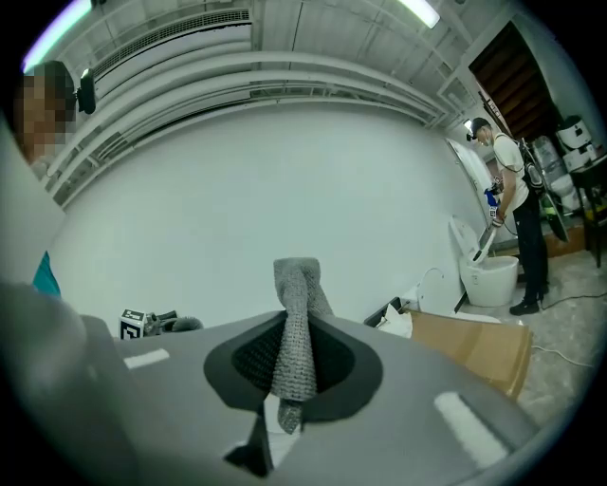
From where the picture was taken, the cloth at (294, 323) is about 9.3 centimetres away.
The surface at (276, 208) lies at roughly 83.1 centimetres from the camera.
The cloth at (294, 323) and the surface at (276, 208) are 79.0 centimetres apart.
